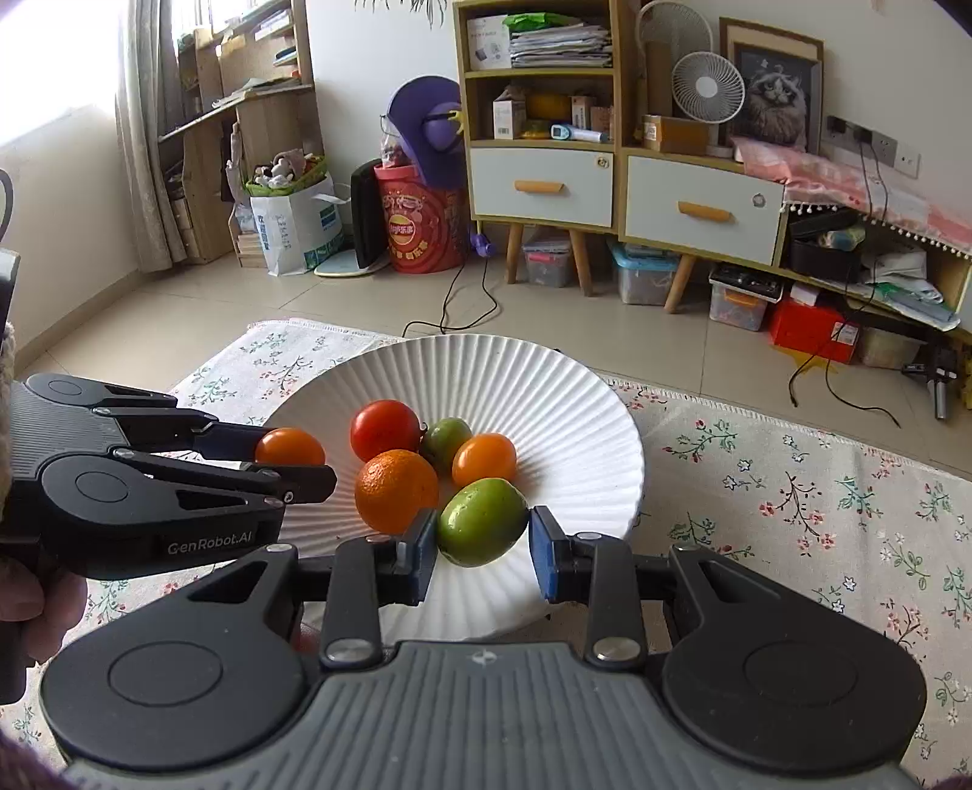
the green fruit at column 484, row 519 camera distance - 13.1 centimeters
the green fruit at column 484, row 519 aperture needed - 3.0 centimeters
the red tomato at column 383, row 426 z distance from camera - 22.9 centimeters
